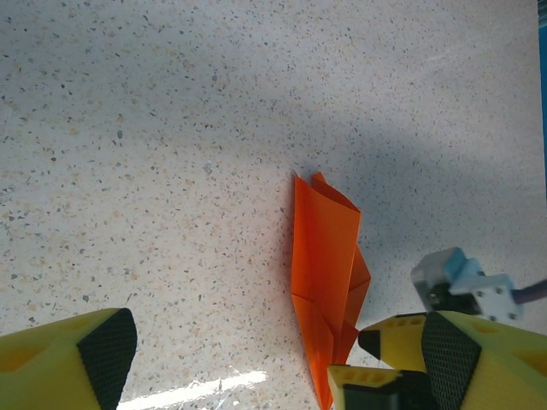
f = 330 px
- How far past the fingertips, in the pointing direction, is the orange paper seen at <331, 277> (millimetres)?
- 143 mm
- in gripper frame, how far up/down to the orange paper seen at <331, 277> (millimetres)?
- down: 99 mm
